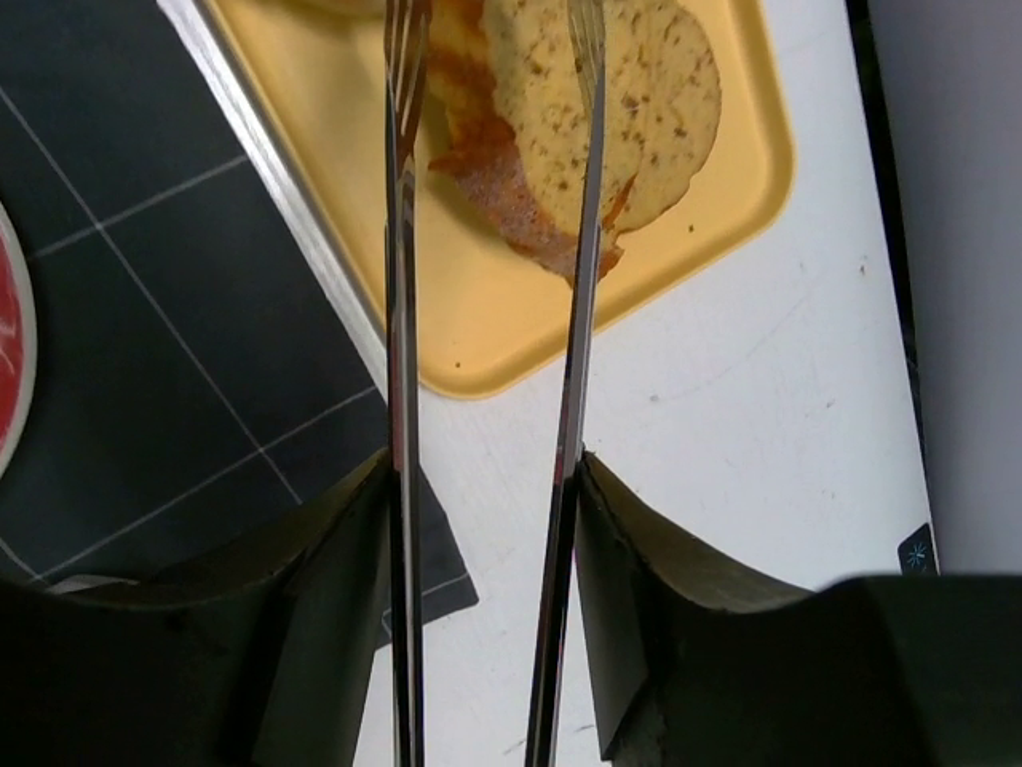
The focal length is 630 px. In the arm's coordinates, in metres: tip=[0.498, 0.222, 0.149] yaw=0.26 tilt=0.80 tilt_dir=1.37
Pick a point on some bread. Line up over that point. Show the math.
Bread: at (502, 59)
Where the gripper would land: (372, 381)
Error right in the image ≈ 0.034 m
Error up in the image ≈ 0.113 m
Image right, in the arm's axes = (cos(yaw), sin(yaw)) = (cos(0.26), sin(0.26)) = (0.966, 0.257)
Image up, in the arm's axes = (-sin(yaw), cos(yaw)) = (-0.257, 0.966)
Move = error right * image right + error up * image up = 0.034 * (0.966, 0.257) + 0.113 * (-0.257, 0.966) = (0.004, 0.118) m
Goal = tip + move = (0.498, 0.222) + (0.004, 0.118) = (0.502, 0.340) m
Length of the move = sqrt(0.004^2 + 0.118^2) = 0.118 m
Lined up before the move (within 0.02 m)? 0.118 >= 0.02, so no
